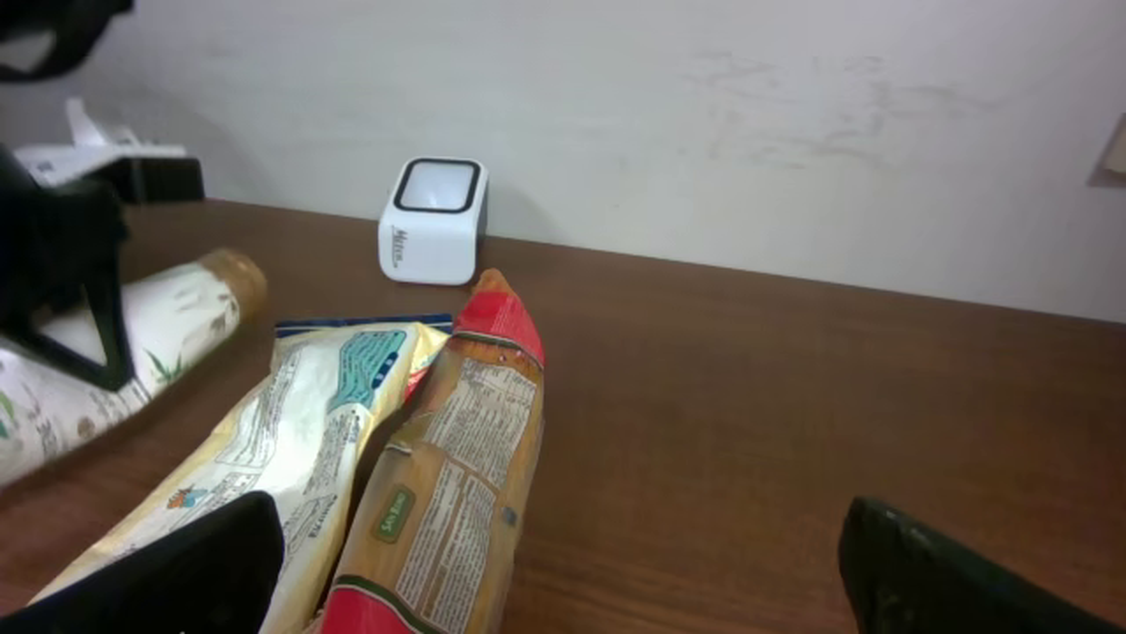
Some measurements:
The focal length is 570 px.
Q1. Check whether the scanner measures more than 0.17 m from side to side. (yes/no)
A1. no

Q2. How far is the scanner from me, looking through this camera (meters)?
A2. 0.529

